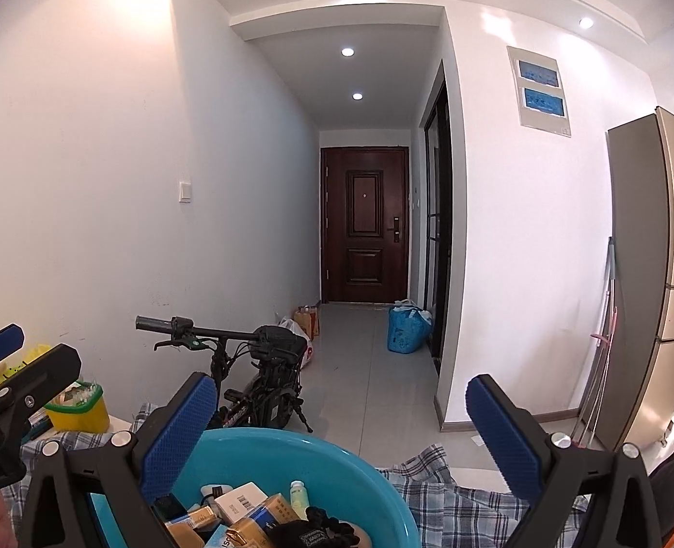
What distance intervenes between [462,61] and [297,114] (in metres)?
2.04

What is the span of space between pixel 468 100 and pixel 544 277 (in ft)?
3.12

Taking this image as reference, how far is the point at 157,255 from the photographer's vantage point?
3.416 ft

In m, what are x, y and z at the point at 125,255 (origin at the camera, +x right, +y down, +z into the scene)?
(-0.749, -0.076, 0.865)

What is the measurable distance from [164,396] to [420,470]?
1.12 m

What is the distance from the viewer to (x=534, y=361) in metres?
1.31

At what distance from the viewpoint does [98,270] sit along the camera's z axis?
0.73 meters

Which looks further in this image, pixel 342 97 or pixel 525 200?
pixel 342 97

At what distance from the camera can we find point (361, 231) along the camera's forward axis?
4.04 m

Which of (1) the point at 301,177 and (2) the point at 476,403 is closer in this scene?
(2) the point at 476,403

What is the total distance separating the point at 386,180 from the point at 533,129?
2819mm

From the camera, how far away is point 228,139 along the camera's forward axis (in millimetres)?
1539

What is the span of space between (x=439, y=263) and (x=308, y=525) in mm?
2364

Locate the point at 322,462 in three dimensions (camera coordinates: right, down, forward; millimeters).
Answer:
(-18, 231, 315)

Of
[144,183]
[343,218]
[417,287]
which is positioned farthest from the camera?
[343,218]

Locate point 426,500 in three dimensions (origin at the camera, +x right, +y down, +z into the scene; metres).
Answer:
(0.121, 0.302, 0.303)

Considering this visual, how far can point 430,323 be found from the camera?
8.275ft

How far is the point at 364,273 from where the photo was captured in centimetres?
411.7

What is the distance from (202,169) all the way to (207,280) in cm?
56.7

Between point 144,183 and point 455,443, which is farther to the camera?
point 455,443

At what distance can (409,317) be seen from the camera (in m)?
2.52

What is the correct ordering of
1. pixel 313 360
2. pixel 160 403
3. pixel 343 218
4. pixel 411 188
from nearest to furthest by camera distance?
pixel 160 403, pixel 313 360, pixel 411 188, pixel 343 218

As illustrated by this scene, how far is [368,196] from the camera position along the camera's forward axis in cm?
395.3
